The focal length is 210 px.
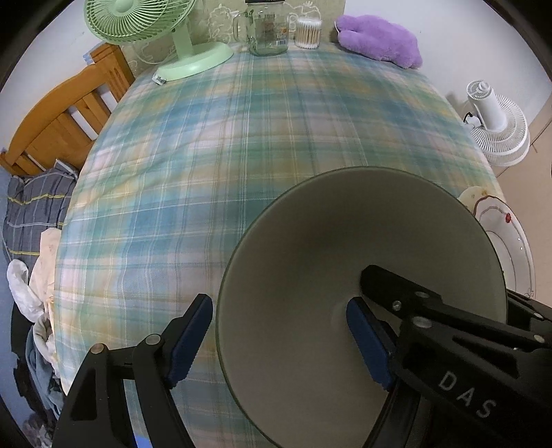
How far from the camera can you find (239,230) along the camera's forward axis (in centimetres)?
18.0

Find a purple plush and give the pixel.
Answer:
(383,39)

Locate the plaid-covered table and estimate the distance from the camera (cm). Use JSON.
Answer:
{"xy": [241, 145], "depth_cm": 21.1}

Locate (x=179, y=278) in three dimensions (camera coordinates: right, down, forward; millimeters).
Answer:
(-85, 33, 166)

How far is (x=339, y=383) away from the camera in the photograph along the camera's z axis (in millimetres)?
88

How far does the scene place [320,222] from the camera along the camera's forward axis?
0.10 m

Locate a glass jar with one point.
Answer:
[267, 29]

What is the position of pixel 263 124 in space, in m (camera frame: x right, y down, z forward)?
(-0.018, -0.136, 0.222)

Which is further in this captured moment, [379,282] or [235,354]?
[379,282]

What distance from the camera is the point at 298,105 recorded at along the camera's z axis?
9.24 inches

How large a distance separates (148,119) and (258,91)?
172mm

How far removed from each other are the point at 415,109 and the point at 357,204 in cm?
32.0

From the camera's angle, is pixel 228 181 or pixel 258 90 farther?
pixel 258 90

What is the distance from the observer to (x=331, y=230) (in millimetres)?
99

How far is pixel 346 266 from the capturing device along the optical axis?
110 millimetres

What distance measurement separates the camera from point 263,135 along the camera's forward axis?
21.6cm

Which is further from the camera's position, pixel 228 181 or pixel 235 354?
pixel 228 181

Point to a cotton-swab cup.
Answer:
[308,33]

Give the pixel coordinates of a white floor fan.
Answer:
[497,127]

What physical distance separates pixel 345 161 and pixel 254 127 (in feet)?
0.36

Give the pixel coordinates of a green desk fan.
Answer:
(161, 31)

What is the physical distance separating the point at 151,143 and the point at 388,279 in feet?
0.96

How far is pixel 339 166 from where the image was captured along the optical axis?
20.2 centimetres
